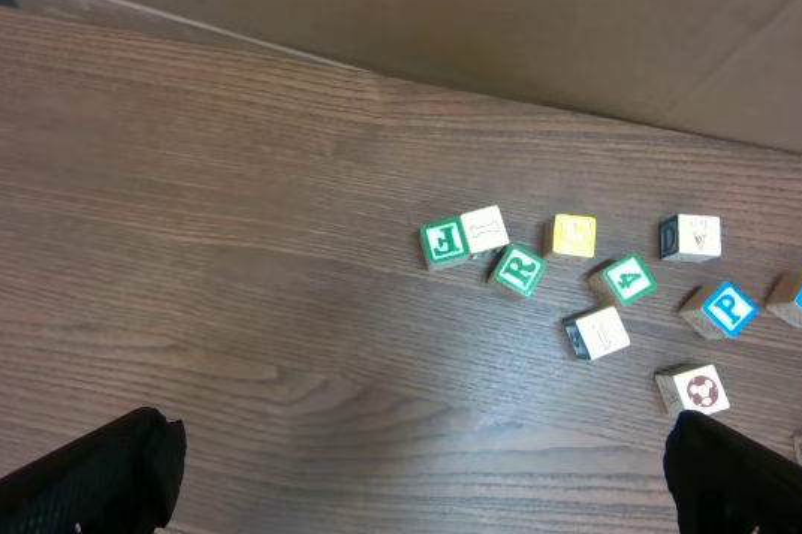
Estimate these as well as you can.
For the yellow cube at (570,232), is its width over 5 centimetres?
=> No
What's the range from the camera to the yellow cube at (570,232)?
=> About 35.5 centimetres from the camera.
